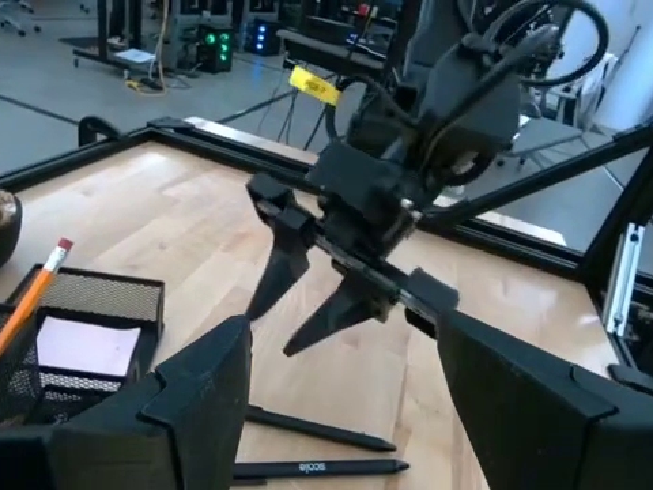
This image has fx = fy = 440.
Horizontal alignment with the orange pencil at (45, 276) requires moving which way, left or right?
left
Tell me whether the jaws would still fall short of the orange pencil at (45, 276) once pushed 20 cm along their axis. (yes/no)
no
